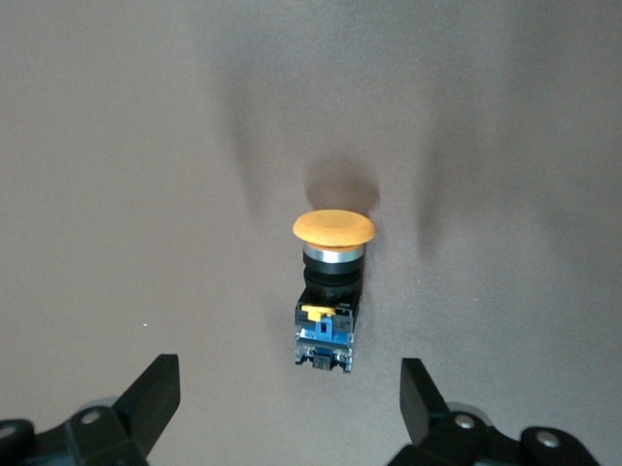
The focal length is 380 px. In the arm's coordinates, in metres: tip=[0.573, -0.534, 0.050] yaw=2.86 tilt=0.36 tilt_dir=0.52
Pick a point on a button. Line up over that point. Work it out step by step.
Button: at (329, 291)
Spot straight below the gripper: (305, 347)
Gap right in the image: about 0.012 m
Gap up in the image: about 0.031 m
Image right, in the arm's axes = (cos(yaw), sin(yaw)) = (cos(2.86), sin(2.86)) = (-0.961, 0.278)
Image up, in the arm's axes = (-sin(yaw), cos(yaw)) = (-0.278, -0.961)
Move = gap right * image right + gap up * image up = 0.012 * (-0.961, 0.278) + 0.031 * (-0.278, -0.961) = (-0.020, -0.026) m
New position = tip + move = (0.573, -0.534) + (-0.020, -0.026) = (0.553, -0.560) m
Distance to move = sqrt((-0.020)^2 + (-0.026)^2) = 0.033 m
Lined up before the move (within 0.02 m)? 0.033 >= 0.02, so no
